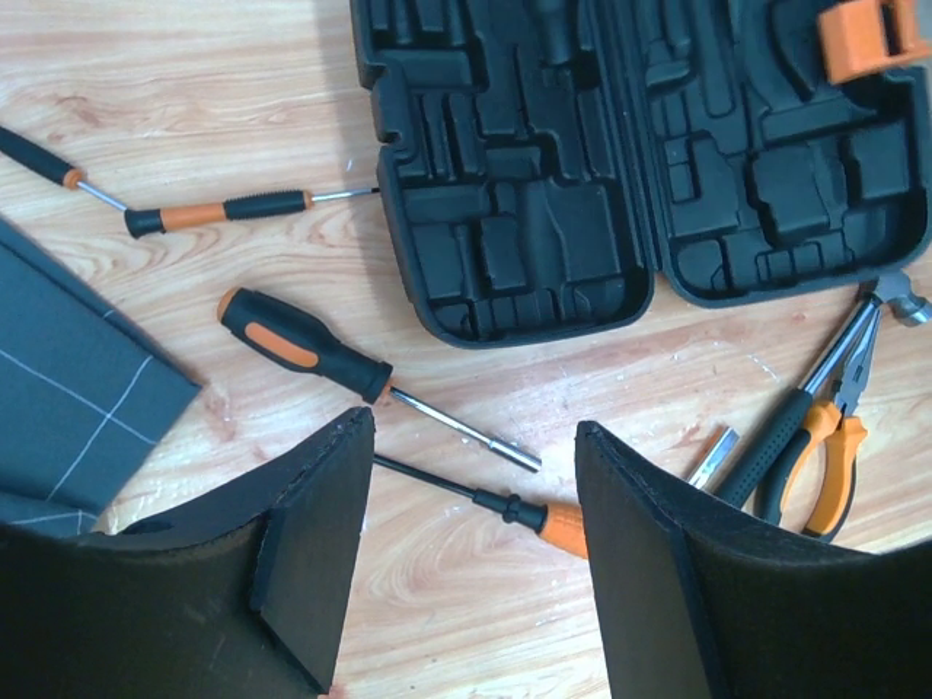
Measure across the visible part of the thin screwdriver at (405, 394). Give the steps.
Real size ≈ 19.7 cm
Opposite edges: (220, 302), (539, 462)
Apparent size = √((539 − 220)² + (462 − 302)²) = 357 px
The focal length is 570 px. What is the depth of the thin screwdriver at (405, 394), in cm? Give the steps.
Distance = focal length × real size / apparent size = 570 × 19.7 / 357 = 31.5 cm
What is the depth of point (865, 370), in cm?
36.7
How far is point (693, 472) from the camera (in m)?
0.36
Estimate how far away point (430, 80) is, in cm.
29.4
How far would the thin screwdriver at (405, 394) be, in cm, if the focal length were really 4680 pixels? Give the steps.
Distance = focal length × real size / apparent size = 4680 × 19.7 / 357 = 258.3 cm
